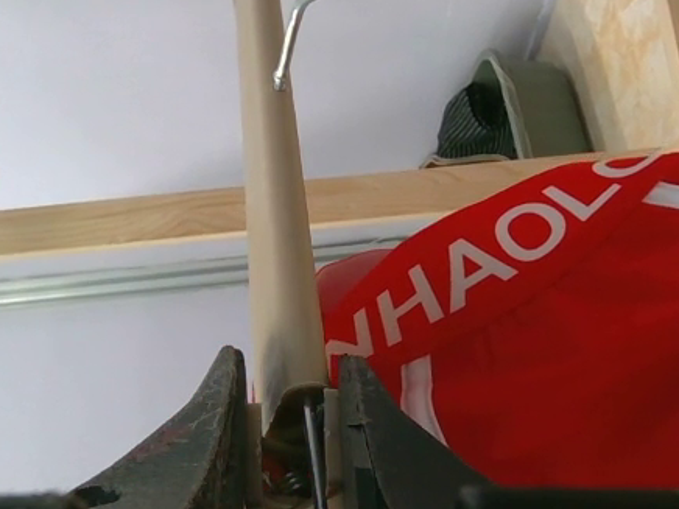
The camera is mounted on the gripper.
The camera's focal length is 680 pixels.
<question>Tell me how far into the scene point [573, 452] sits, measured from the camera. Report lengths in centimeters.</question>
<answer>18.4 centimeters.</answer>
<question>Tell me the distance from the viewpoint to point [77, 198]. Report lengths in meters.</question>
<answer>0.767 meters, roughly.</answer>
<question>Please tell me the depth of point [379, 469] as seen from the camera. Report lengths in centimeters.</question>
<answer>Somewhere near 8.2 centimeters.</answer>
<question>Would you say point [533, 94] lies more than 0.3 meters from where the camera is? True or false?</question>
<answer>true</answer>
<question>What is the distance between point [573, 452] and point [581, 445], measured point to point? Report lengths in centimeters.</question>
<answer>Around 0.3 centimeters, point to point.</answer>
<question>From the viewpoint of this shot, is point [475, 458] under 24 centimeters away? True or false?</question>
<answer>true</answer>
